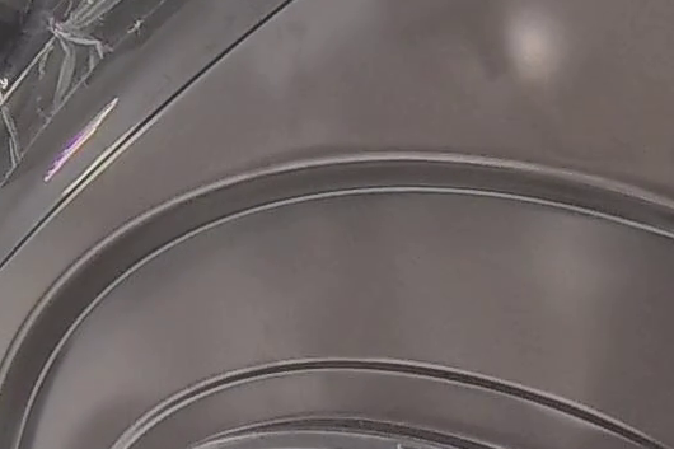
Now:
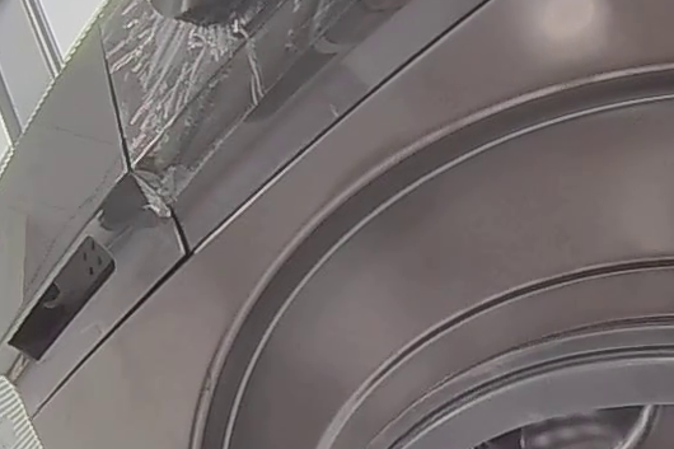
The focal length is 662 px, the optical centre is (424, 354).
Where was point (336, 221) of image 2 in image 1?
[79, 289]
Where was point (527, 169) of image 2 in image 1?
[231, 256]
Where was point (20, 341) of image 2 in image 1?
out of view
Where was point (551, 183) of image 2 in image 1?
[253, 273]
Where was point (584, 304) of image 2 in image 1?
[287, 399]
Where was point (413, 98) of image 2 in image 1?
[135, 175]
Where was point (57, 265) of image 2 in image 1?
out of view
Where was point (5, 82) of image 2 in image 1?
out of view
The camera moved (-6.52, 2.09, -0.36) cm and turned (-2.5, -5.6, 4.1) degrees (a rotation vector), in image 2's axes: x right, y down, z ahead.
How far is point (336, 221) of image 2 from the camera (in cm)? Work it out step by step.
In image 1: (79, 289)
Lens distortion: too large to triangulate
Depth by eye ≈ 21.3 cm
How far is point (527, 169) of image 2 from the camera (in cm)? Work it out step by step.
In image 1: (231, 256)
Lens distortion: small
Without the rotation = (231, 256) rotated by (2.5, 5.6, -4.1) degrees = (291, 241)
Parallax in x = 291 − 527 = -236 px
Pixels from centre = 291 − 424 = -133 px
Depth = (focal length × move right − pixels from centre × move ahead) / parallax = (662 × (-6.52) − (-133) × (-0.36)) / (-236) = (-4316.24 − 47.88) / (-236) = -4364.12 / (-236) = 18.5 cm
